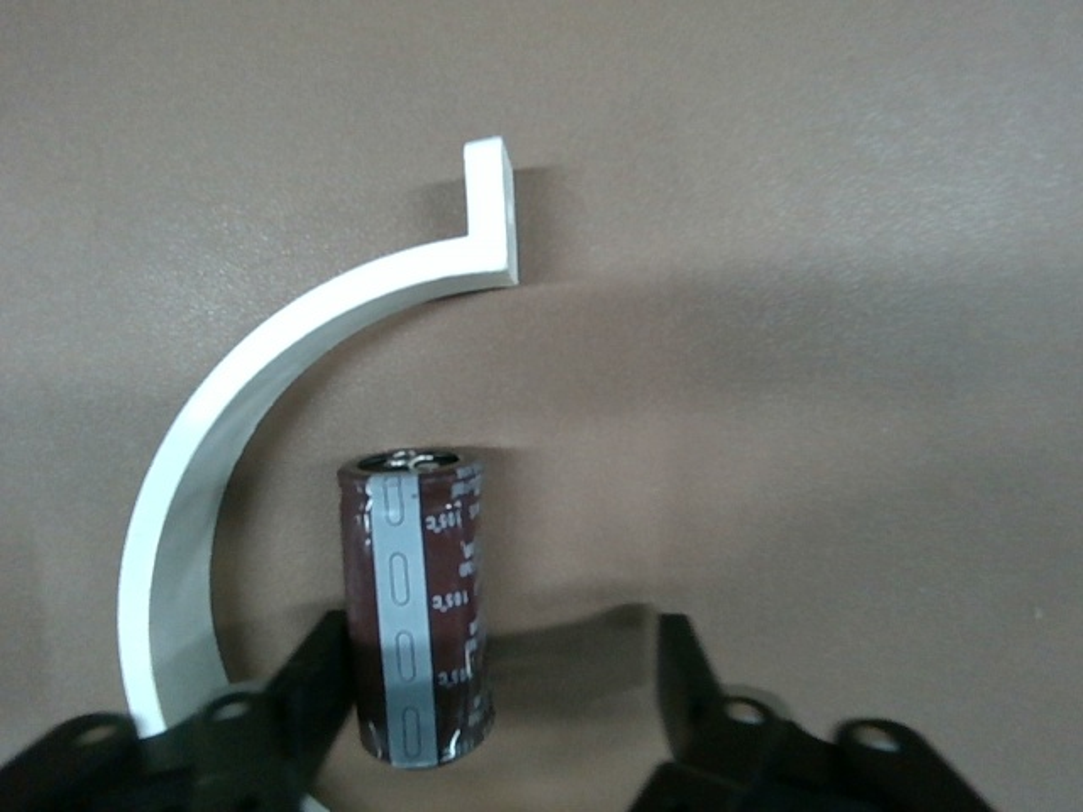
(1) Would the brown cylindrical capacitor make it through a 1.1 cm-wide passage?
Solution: no
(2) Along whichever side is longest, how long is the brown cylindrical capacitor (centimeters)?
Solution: 6.5 cm
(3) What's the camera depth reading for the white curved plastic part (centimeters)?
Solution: 14.0 cm
